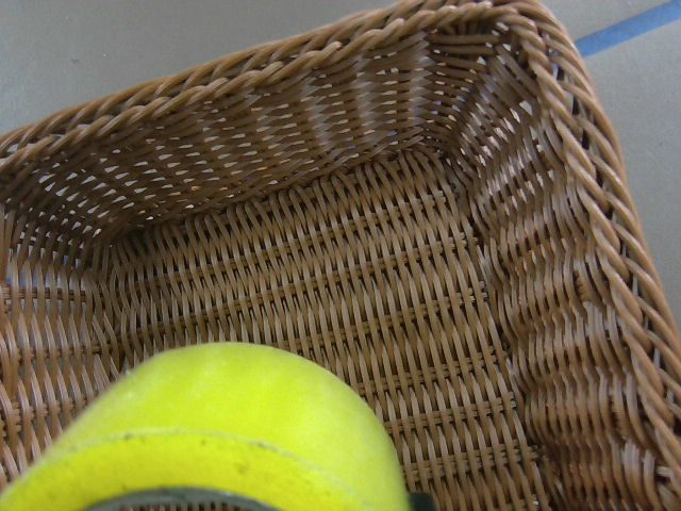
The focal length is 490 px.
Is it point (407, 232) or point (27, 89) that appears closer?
point (407, 232)

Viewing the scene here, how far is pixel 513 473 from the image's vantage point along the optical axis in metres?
0.197

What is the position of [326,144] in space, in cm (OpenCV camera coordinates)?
(-0.6, -5.0, 21.5)

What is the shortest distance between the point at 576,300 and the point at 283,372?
10.3cm

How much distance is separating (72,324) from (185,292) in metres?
0.050

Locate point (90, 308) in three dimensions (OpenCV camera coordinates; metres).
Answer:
(-0.115, 0.023, 0.228)

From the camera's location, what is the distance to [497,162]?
0.196 m

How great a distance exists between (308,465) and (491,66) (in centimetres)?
15.3

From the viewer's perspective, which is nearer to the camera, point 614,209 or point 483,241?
point 614,209

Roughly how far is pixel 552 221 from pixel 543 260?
1.5 centimetres

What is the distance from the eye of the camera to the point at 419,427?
0.206m

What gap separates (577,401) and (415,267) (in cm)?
8.0

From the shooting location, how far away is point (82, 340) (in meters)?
0.221

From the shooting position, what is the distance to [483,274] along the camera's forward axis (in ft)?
0.698

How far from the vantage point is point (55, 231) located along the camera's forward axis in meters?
0.220

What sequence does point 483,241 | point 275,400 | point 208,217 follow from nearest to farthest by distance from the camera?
point 275,400, point 483,241, point 208,217

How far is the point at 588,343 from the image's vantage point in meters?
0.166

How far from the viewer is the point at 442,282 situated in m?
0.216

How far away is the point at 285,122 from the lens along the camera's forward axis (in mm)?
202

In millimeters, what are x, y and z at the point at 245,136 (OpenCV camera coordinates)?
(-39, -50, 204)

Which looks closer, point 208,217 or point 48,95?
point 208,217

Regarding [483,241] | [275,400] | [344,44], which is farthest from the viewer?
[483,241]

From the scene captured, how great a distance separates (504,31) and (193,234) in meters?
0.158
